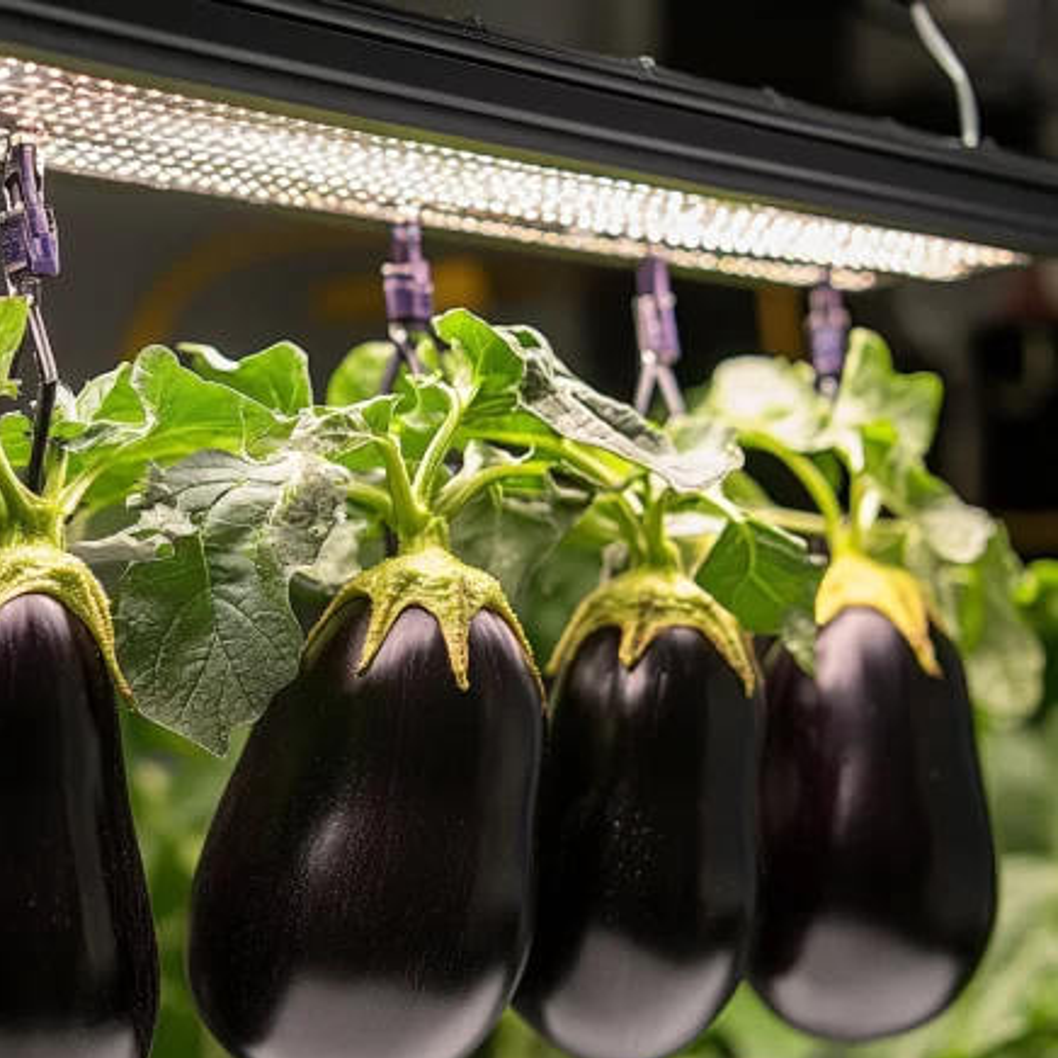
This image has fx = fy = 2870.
I'd like to know the distance between the grow light panel @ (387, 180) and the plant support clip @ (30, 275). Write numbers in words.
Answer: Six inches.
What's the camera depth reading for the plant support clip @ (30, 275)? Write numbers in words.
Answer: Thirty-five inches.
Compute the depth of the grow light panel @ (387, 180) in camera coordinates. Write numbers in words.
Answer: Thirty-nine inches.
What's the z-distance of the eggplant calyx @ (430, 595) from the camera? Write numbers in words.
Answer: Thirty-six inches.
Is distance camera to the green leaf @ (222, 588) smaller than 20 inches?
Answer: Nope.
How far does the point at (319, 680) lie from the point of view of this shot? Write numbers in words.
Answer: Thirty-six inches.
